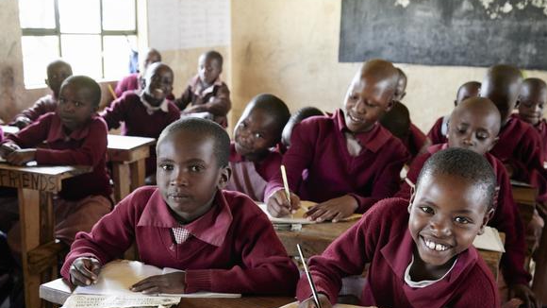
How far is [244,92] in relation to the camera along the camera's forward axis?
746 centimetres

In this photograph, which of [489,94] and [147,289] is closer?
[147,289]

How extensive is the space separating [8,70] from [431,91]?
4.47 m

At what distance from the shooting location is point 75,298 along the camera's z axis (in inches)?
49.3

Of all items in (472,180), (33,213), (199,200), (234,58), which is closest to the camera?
(472,180)

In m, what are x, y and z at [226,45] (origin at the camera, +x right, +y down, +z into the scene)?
(-0.61, -1.41, 7.28)

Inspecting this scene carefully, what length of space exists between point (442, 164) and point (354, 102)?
1071 mm

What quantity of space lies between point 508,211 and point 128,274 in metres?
1.39

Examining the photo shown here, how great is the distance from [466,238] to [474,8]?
5445mm

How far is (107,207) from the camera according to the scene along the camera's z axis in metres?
2.92

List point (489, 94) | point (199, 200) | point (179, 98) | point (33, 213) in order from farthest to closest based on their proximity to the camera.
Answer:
point (179, 98), point (489, 94), point (33, 213), point (199, 200)

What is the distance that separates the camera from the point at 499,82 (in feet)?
9.95

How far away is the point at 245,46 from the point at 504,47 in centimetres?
314

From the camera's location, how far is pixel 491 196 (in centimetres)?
130

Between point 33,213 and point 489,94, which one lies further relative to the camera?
point 489,94

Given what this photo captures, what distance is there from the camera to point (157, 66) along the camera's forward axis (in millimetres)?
4118

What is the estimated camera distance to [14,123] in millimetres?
3595

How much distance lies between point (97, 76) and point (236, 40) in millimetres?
2543

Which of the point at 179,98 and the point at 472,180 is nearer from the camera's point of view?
the point at 472,180

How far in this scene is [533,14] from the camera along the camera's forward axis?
585 cm

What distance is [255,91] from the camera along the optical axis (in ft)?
24.4

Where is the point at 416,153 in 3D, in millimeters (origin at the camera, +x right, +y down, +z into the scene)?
(833, -3, 3279)

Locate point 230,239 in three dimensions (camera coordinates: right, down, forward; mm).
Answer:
(-114, 226, 1474)
